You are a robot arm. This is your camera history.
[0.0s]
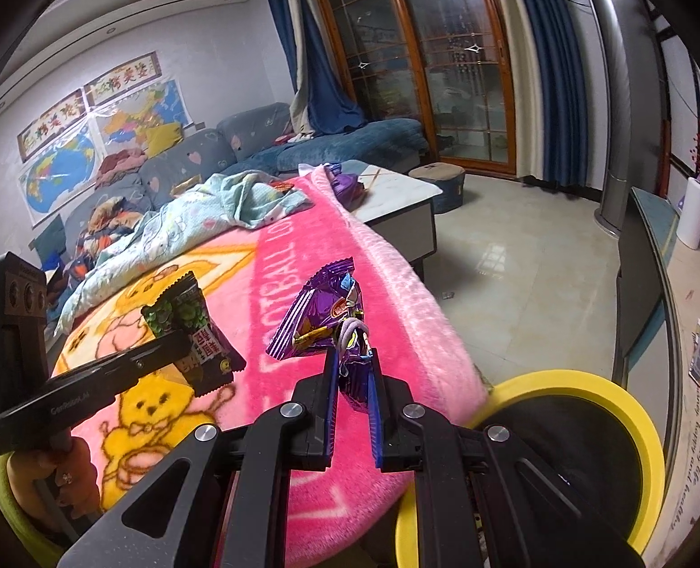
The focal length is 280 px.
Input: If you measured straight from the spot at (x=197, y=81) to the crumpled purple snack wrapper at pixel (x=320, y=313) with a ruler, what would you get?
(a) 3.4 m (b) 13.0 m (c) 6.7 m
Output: (a)
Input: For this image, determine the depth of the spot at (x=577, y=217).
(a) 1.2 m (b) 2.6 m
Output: (a)
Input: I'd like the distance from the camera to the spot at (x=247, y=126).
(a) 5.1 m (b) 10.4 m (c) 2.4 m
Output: (c)
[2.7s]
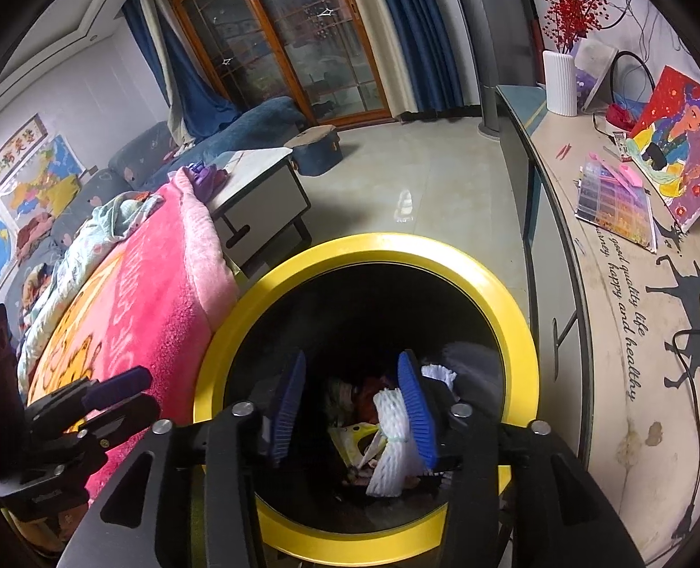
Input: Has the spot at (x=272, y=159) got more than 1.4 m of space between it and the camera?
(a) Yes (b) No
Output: (b)
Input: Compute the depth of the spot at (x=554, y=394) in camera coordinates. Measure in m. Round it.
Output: 0.3 m
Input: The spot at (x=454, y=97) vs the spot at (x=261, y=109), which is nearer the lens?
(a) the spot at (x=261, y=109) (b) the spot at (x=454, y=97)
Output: (b)
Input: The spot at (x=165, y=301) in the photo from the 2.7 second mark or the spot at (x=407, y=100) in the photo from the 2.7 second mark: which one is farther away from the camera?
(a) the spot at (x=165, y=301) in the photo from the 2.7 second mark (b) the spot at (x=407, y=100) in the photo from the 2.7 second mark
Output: (b)
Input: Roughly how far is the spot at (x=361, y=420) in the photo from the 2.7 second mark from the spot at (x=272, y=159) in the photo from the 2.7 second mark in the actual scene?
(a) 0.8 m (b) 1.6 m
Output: (a)
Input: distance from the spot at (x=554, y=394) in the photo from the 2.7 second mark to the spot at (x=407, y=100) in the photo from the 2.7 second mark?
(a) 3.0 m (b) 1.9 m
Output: (b)
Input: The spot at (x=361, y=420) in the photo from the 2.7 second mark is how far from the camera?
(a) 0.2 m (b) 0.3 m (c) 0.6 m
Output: (b)
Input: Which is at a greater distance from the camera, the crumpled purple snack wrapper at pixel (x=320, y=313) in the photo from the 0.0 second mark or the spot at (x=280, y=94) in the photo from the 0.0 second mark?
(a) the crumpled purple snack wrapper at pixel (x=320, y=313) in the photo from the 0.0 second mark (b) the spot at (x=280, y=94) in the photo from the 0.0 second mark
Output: (b)
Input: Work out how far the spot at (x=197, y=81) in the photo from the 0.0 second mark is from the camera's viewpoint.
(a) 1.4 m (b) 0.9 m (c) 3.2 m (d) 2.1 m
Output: (d)
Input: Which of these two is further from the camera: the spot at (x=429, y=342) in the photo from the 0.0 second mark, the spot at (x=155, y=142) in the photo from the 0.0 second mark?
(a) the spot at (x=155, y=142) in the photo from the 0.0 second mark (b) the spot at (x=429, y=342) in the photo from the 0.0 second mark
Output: (a)
